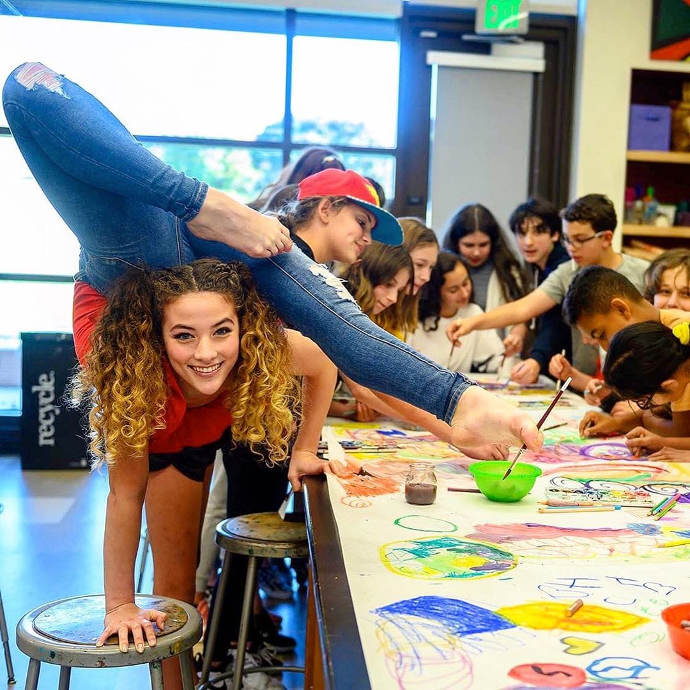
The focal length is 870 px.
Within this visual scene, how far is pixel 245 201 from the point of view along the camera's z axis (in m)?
5.34

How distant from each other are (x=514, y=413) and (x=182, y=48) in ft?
15.3

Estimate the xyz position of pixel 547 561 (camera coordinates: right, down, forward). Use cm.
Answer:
(33, 36, 143)

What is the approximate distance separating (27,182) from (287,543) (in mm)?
4257

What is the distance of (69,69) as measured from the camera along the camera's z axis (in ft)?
18.0

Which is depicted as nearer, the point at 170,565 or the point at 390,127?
the point at 170,565

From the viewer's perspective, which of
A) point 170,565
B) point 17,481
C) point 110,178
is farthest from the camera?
point 17,481

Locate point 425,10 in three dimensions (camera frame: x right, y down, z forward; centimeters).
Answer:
(51, -210, 546)

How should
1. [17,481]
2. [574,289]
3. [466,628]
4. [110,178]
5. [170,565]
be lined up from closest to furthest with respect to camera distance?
[466,628] < [110,178] < [170,565] < [574,289] < [17,481]

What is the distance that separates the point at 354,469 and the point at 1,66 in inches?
168

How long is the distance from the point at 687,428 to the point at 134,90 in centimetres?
427

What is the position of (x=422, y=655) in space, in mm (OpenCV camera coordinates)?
(95, 379, 1062)

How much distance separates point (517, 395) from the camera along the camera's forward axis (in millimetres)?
3279

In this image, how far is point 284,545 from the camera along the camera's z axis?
1995 millimetres

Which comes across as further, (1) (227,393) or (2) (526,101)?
(2) (526,101)

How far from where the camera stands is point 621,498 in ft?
5.99

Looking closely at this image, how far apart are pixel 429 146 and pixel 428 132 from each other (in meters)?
0.09

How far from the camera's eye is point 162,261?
5.46 feet

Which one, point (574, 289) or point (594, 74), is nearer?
point (574, 289)

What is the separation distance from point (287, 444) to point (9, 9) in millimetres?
4589

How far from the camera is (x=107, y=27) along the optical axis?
18.0ft

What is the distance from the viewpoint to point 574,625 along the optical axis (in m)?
1.15

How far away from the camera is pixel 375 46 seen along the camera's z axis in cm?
562
